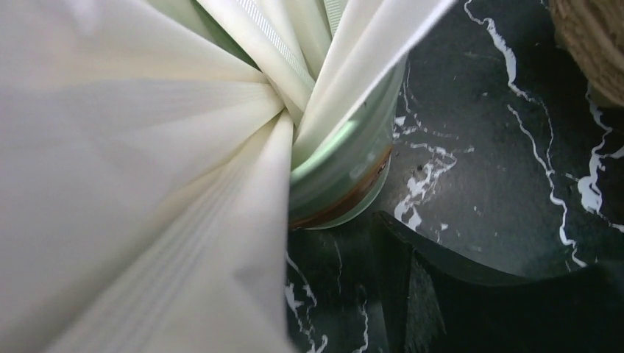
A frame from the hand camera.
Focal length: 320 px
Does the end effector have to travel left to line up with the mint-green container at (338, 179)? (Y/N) N
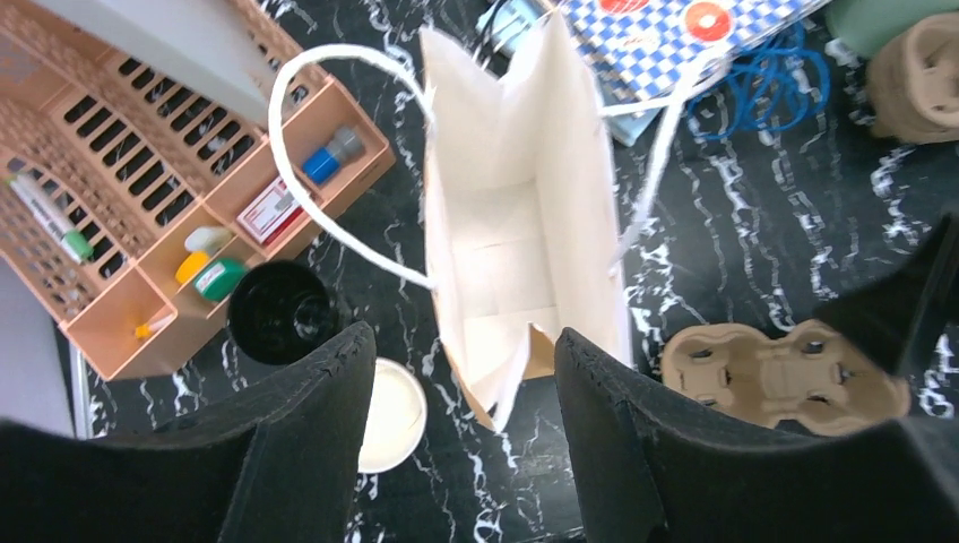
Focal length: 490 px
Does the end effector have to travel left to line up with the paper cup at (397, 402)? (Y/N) Y
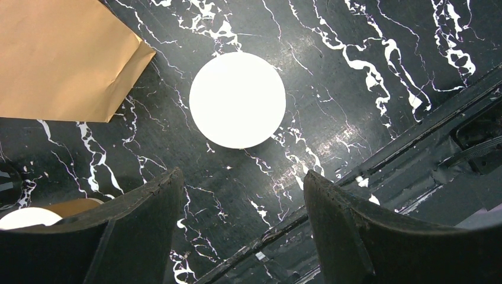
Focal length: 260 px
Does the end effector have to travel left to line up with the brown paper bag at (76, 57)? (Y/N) Y
